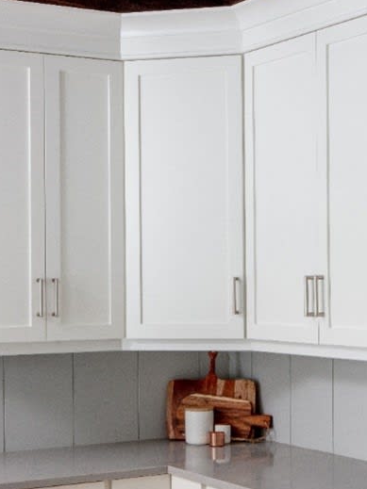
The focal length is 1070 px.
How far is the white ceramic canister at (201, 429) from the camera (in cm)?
408.6
